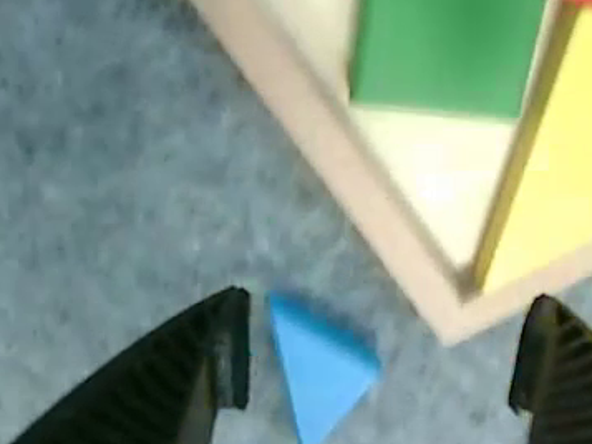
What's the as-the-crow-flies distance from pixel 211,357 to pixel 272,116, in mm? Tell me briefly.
The distance of pixel 211,357 from pixel 272,116 is about 70mm.
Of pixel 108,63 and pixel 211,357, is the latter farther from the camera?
no
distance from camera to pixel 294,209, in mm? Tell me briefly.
In this image, the depth of pixel 294,209 is roughly 176mm.
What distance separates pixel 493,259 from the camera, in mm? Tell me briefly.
The range from the camera to pixel 493,259 is 170mm.
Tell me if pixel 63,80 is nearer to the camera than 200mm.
yes
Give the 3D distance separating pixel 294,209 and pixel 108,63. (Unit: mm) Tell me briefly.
The segment joining pixel 294,209 and pixel 108,63 has a length of 53mm.
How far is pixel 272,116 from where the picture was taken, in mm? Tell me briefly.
The z-distance from the camera to pixel 272,116 is 165mm.
